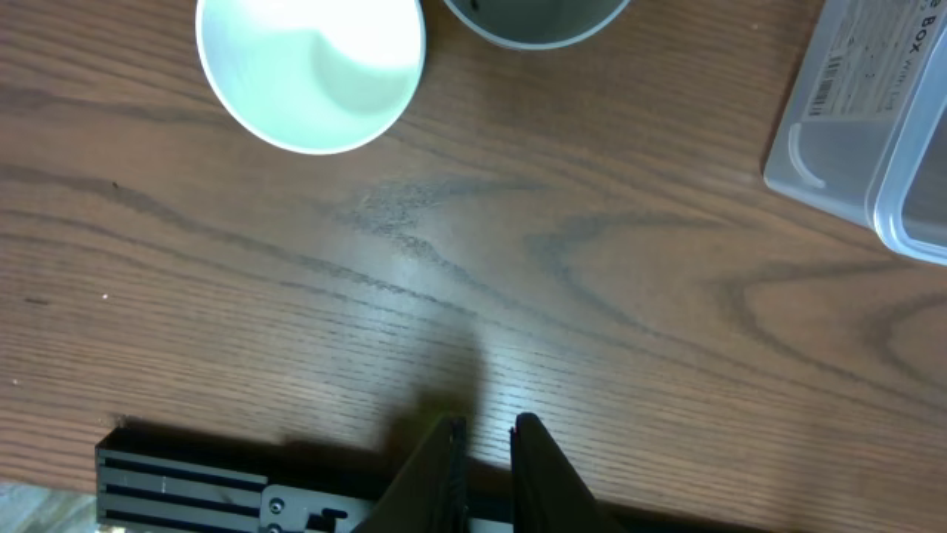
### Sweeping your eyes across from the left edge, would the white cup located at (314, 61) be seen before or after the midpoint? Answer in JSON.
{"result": "before"}

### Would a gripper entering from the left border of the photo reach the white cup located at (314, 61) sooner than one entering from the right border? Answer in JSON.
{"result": "yes"}

